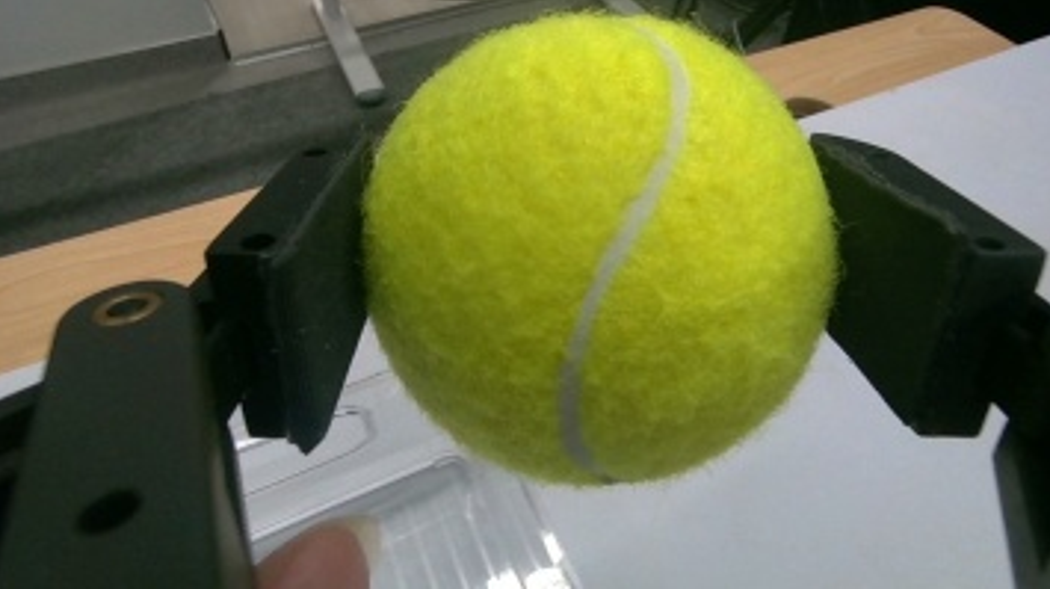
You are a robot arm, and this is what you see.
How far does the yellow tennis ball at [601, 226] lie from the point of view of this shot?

77mm

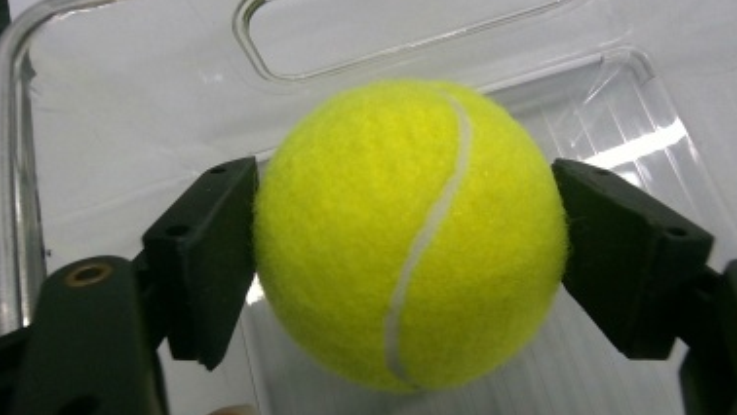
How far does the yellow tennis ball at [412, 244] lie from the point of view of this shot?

77mm

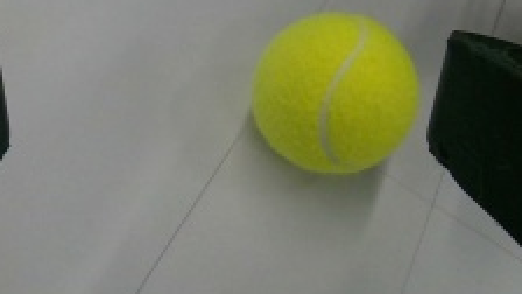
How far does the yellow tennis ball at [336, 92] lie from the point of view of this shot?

183mm

